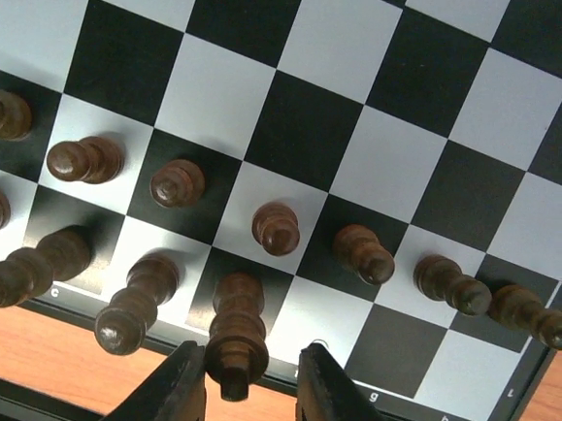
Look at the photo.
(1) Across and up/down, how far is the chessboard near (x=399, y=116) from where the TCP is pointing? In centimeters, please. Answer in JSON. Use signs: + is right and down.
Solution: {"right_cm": 4.8, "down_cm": -5.1}
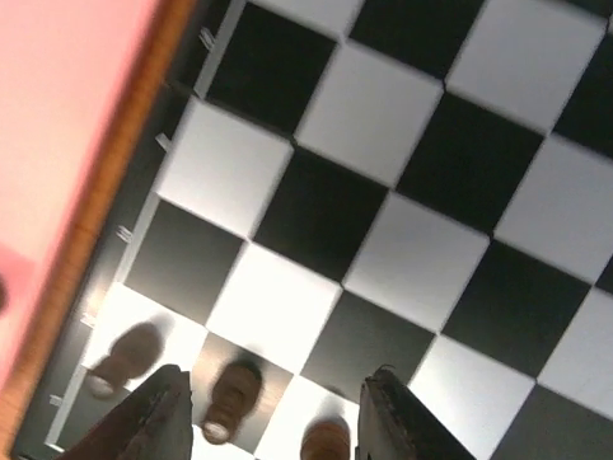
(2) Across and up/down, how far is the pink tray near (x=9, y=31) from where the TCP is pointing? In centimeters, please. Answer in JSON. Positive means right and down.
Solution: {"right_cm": -9.3, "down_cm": -5.7}
